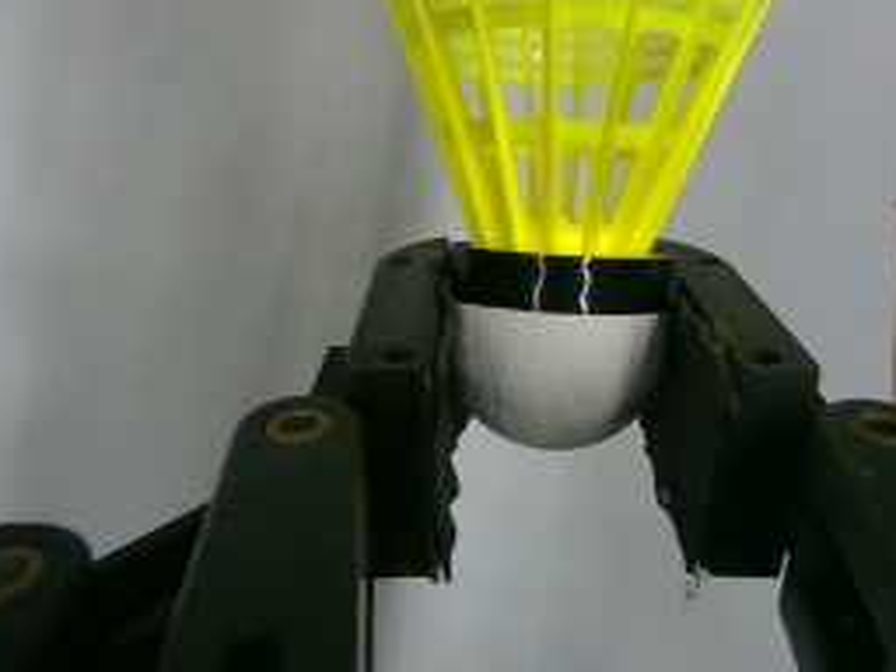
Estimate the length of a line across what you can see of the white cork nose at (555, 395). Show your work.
True size ~ 1.7 cm
Endpoints: (553, 449), (559, 313)
Apparent size = sqrt((559 - 553)**2 + (449 - 313)**2) = 136 px
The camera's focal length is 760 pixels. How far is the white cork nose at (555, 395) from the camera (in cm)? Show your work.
Depth = focal length * true size / apparent size = 760 * 1.7 / 136 = 9.5 cm
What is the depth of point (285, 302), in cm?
19.6
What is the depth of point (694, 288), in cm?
9.2
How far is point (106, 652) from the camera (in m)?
0.06
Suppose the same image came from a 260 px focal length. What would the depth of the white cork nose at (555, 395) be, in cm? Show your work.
Depth = focal length * true size / apparent size = 260 * 1.7 / 136 = 3.2 cm
